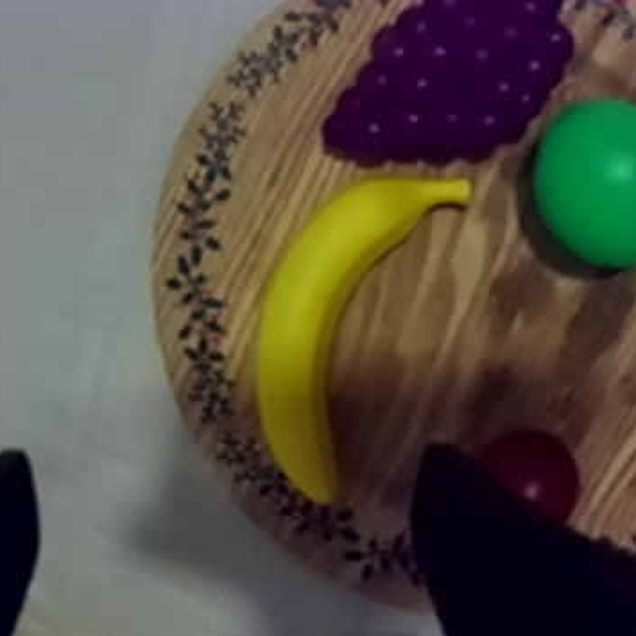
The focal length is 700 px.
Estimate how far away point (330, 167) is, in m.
0.320
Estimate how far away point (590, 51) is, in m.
0.275
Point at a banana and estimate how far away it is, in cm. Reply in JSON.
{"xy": [364, 221], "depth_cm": 29.1}
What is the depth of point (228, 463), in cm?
33.4
